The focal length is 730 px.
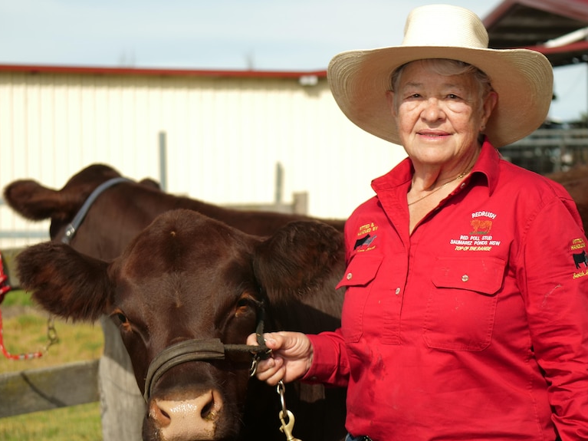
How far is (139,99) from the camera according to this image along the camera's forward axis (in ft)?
47.1

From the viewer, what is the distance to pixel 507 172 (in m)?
2.52

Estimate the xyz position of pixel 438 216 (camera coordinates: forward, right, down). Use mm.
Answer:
(2518, 497, -13)

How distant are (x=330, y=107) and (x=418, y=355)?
496 inches

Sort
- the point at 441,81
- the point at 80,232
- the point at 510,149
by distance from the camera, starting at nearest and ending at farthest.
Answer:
the point at 441,81, the point at 80,232, the point at 510,149

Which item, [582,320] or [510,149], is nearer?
[582,320]

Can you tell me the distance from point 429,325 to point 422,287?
5.2 inches

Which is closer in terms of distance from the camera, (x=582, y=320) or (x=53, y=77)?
(x=582, y=320)

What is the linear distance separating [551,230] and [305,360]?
1.05 m

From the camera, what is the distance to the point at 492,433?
228cm

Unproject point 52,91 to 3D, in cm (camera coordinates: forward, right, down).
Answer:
(1420, -469, -250)

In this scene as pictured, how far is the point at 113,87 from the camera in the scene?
47.0 ft

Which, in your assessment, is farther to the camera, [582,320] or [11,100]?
[11,100]

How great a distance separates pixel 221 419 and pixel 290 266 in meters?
0.77

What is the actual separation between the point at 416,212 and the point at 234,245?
791 millimetres

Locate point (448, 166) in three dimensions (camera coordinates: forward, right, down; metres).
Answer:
(2.69, 0.57, -0.20)

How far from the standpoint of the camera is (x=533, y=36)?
721 inches

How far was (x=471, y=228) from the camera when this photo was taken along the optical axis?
95.1 inches

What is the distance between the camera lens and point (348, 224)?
3025 millimetres

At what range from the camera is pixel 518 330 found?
233 cm

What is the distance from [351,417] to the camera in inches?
104

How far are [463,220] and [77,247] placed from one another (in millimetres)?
3501

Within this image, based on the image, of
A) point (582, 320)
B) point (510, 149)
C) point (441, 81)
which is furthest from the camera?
point (510, 149)
